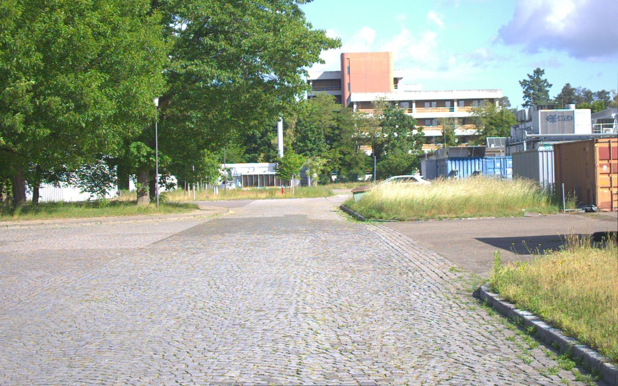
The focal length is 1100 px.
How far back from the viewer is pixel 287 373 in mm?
8522

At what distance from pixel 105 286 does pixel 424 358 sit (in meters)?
7.60

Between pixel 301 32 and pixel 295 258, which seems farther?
pixel 301 32

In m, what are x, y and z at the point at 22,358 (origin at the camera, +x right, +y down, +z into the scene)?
(-2.49, 1.47, 9.65)

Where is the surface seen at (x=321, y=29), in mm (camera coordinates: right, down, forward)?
(836, -8950, 62209)

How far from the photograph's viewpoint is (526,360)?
952 cm

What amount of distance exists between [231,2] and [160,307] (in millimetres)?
41193

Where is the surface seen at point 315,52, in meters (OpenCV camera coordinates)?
(0.40, -6.25, 50.73)

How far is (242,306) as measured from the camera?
43.1 feet

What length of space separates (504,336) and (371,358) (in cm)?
207

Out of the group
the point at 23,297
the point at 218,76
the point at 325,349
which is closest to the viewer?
the point at 325,349

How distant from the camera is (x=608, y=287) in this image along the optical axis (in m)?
11.9

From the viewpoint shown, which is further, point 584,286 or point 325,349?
point 584,286

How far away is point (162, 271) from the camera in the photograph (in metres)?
18.5

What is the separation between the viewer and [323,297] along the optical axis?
14188 mm

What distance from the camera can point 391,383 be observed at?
8.32 metres

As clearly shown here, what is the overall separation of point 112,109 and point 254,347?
31.7 meters

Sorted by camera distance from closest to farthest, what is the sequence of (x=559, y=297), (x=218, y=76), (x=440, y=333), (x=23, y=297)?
(x=440, y=333)
(x=559, y=297)
(x=23, y=297)
(x=218, y=76)

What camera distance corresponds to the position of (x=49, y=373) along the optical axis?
8843 millimetres

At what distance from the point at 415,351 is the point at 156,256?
501 inches

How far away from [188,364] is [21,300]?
5914 millimetres

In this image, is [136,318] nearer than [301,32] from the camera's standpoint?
Yes

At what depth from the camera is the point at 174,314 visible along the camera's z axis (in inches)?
493
